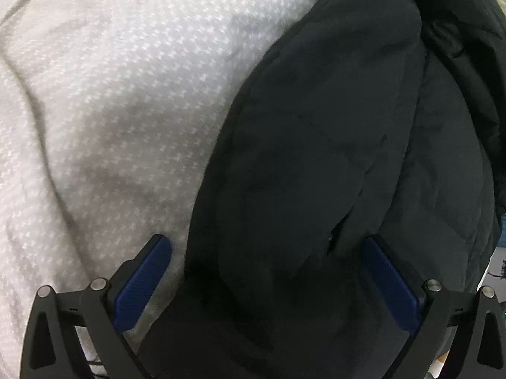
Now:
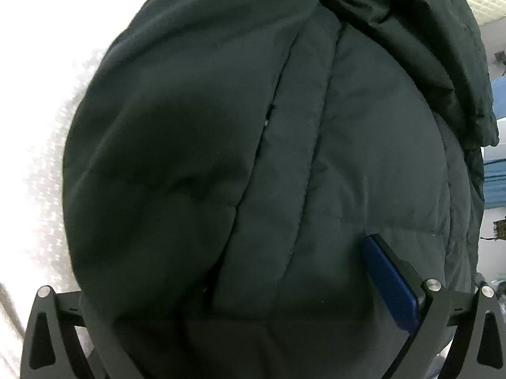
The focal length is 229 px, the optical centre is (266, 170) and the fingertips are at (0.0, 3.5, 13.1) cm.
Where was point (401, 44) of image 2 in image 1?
[467, 78]
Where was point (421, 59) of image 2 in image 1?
[479, 93]
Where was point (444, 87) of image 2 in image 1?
[491, 120]
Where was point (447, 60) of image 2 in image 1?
[498, 98]
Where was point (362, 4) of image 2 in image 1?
[446, 39]
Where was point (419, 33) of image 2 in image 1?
[481, 72]
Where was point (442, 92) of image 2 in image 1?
[489, 124]
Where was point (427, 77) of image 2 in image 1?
[480, 110]
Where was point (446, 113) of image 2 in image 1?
[487, 143]
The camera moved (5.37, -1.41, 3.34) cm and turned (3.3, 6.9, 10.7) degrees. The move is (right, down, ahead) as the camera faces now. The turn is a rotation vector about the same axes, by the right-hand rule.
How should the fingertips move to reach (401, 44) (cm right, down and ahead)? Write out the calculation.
Match in image 1: (467, 78)
Lens distortion: too large to triangulate
Estimated depth ≈ 15.1 cm
Right of the camera ≈ 11.8 cm
Down from the camera ≈ -11.0 cm
From the fingertips = (right, down, depth) - fingertips = (11.8, -11.0, 15.1) - (0.0, 3.5, 13.1) = (11.8, -14.5, 2.0) cm
Is that point where the fingertips would close? no
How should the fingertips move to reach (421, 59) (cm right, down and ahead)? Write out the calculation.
Match in image 1: (479, 93)
Lens distortion: too large to triangulate
Estimated depth ≈ 15.8 cm
Right of the camera ≈ 14.6 cm
Down from the camera ≈ -10.4 cm
From the fingertips = (right, down, depth) - fingertips = (14.6, -10.4, 15.8) - (0.0, 3.5, 13.1) = (14.6, -13.9, 2.7) cm
Is that point where the fingertips would close? no
